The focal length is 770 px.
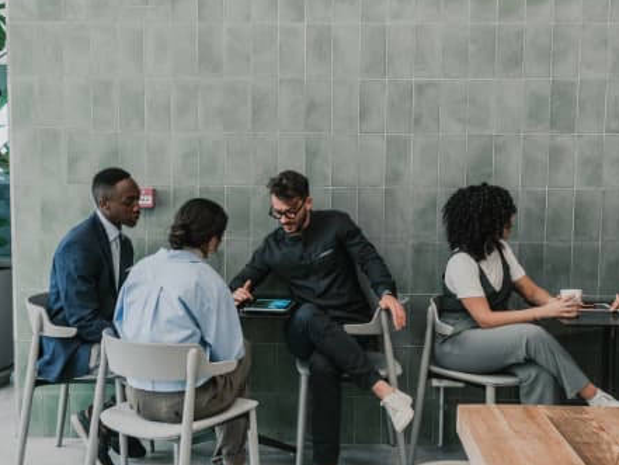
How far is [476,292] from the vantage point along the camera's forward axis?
330 centimetres

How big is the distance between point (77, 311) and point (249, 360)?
82 centimetres

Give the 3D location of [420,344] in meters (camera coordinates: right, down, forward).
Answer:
(0.55, 0.56, 3.84)

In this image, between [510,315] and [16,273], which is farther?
[16,273]

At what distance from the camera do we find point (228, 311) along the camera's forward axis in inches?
107

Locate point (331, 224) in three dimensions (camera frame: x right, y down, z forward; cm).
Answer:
(10, -4, 359)

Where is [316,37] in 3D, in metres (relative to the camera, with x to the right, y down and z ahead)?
(0.03, -0.95, 3.70)

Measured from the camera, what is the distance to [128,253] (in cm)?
360

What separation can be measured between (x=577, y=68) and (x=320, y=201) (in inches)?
54.9

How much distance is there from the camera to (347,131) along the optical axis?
12.3 feet

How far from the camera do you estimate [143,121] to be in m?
3.78

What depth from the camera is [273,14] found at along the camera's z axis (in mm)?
3697

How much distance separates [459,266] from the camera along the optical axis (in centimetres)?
334

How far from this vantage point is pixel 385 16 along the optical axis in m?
3.68

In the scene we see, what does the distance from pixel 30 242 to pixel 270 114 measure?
1365 millimetres

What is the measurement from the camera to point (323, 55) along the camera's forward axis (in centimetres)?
371

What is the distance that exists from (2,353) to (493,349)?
3.08 m

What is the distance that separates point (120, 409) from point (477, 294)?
154 centimetres

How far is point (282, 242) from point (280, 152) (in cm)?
46
